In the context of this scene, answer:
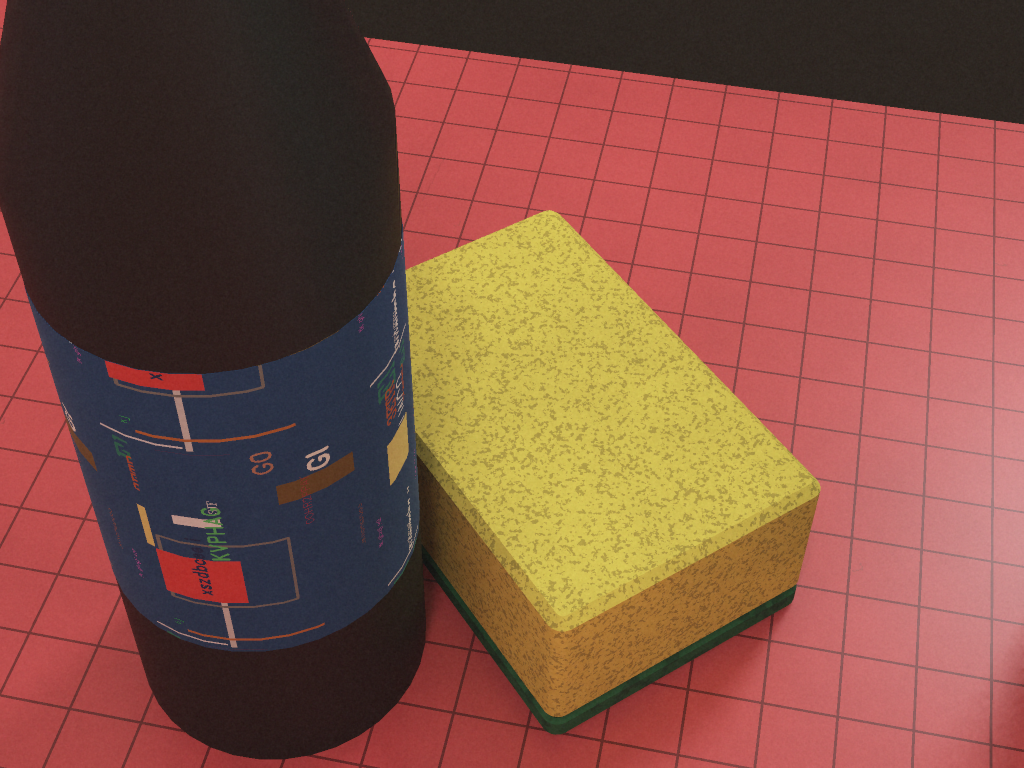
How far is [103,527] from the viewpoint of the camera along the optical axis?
11.04 inches

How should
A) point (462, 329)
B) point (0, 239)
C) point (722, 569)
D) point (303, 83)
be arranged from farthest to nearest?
point (0, 239) → point (462, 329) → point (722, 569) → point (303, 83)

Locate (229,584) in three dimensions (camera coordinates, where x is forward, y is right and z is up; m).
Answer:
(0.272, -0.049, -0.034)

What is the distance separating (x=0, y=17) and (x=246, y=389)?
0.298m

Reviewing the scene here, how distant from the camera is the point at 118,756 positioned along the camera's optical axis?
31.8cm

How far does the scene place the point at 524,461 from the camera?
0.317 metres

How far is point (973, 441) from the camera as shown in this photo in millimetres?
374

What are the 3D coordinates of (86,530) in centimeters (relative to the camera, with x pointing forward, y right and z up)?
(35.5, -9.5, -3.3)

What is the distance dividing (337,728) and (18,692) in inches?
2.70

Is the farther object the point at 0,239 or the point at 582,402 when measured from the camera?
the point at 0,239

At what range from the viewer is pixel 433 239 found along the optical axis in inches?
16.52

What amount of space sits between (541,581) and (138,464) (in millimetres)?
83

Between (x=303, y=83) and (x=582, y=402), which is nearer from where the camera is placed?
(x=303, y=83)

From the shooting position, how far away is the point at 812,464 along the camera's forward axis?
369 mm

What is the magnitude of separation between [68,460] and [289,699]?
0.328 ft

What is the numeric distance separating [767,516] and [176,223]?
14.4 cm

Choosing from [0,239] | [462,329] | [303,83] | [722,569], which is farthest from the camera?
[0,239]

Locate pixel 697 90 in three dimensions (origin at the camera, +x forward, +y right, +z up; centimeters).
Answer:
(46.3, 5.4, 8.6)

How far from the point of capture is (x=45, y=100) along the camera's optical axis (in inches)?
8.22

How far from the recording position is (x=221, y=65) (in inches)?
8.03

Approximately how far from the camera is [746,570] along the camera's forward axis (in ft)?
1.044

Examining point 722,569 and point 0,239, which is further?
point 0,239

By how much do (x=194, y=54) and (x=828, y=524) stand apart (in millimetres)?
205
